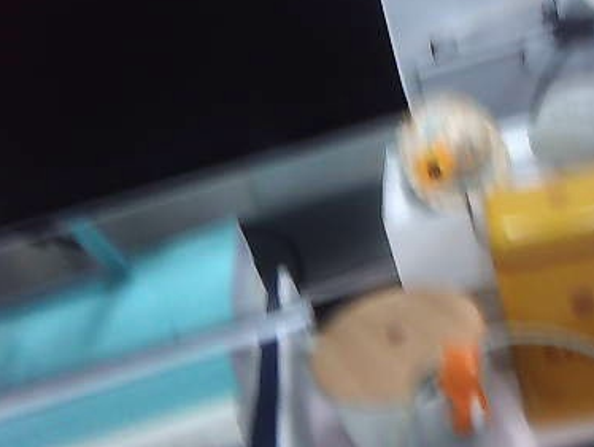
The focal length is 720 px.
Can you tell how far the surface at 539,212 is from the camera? Roughly 377mm from the viewpoint.
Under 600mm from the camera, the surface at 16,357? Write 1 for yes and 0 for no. 1
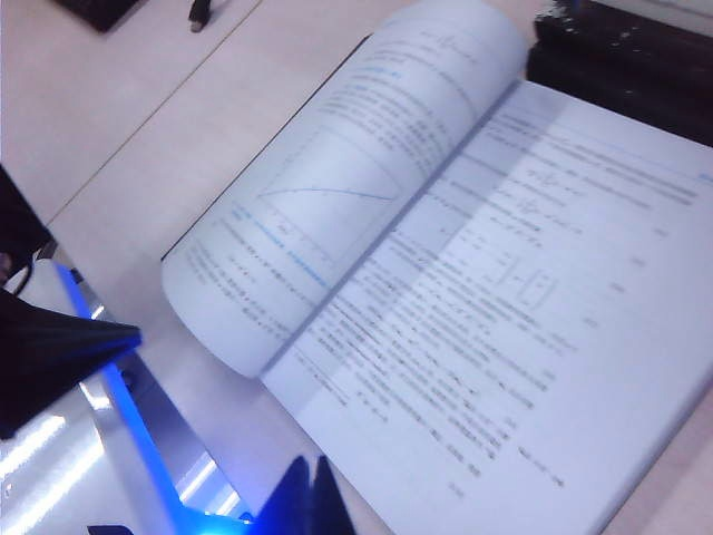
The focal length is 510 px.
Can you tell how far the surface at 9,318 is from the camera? Roughly 278mm from the viewpoint.
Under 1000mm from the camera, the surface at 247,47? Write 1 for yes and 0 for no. 1
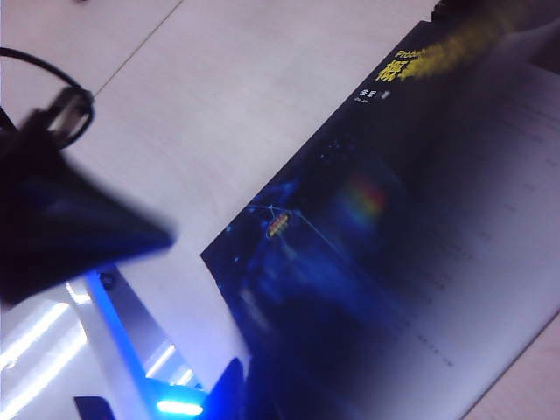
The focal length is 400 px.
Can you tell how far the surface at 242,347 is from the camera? Roughly 282mm from the viewpoint.
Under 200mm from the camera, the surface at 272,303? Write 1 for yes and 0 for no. 0
